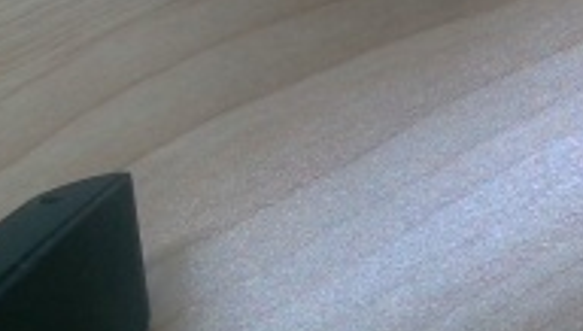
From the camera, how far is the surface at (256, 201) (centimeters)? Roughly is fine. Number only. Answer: 14
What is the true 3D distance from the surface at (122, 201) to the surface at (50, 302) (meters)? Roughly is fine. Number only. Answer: 0.02
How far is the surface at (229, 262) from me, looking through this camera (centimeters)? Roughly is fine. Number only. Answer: 13
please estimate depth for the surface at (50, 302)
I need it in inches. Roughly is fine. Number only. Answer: 3
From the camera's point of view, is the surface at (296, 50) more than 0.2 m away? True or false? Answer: false
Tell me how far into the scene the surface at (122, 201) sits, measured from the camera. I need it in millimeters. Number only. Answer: 90
